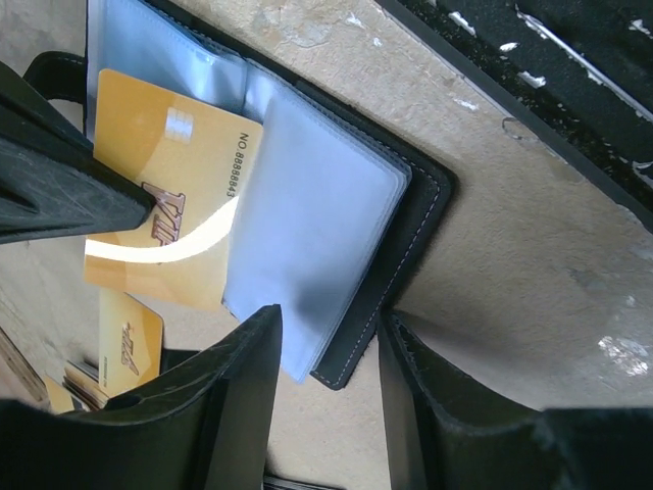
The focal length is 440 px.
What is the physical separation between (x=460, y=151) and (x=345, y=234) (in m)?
0.041

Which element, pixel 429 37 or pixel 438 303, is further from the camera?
pixel 438 303

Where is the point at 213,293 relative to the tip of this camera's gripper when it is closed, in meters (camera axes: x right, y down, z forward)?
(-0.046, -0.006, 0.032)

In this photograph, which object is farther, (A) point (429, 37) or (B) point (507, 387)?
(B) point (507, 387)

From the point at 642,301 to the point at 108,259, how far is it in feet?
0.583

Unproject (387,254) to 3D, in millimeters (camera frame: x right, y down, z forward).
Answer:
(19, 3, 135)

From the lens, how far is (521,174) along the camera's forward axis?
108 mm

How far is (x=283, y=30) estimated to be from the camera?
132 millimetres

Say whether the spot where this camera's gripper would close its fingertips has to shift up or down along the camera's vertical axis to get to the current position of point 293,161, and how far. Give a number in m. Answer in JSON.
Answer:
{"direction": "up", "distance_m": 0.051}

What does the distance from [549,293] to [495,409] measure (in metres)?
0.059

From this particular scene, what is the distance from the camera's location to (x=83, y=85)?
0.199 meters

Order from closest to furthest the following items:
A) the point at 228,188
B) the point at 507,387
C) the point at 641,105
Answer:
the point at 641,105 < the point at 507,387 < the point at 228,188

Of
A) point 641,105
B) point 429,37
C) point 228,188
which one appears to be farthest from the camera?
point 228,188

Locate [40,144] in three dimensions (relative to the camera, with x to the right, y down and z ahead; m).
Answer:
(-0.091, -0.032, 0.144)

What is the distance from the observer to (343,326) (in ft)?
0.506

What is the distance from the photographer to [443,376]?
8.8 centimetres

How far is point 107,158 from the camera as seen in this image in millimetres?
155

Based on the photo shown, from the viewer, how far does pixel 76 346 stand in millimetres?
331

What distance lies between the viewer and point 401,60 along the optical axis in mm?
115

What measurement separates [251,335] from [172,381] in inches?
1.16

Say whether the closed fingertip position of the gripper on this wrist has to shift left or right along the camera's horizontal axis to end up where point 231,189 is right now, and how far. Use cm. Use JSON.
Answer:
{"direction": "left", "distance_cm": 3.4}

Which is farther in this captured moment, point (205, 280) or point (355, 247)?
point (205, 280)

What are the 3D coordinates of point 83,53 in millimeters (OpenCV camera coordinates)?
(-104, -82, 193)

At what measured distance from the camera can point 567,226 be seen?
0.347 feet

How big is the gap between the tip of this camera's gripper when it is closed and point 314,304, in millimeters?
8

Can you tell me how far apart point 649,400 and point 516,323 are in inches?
1.50

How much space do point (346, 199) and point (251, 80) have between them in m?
0.050
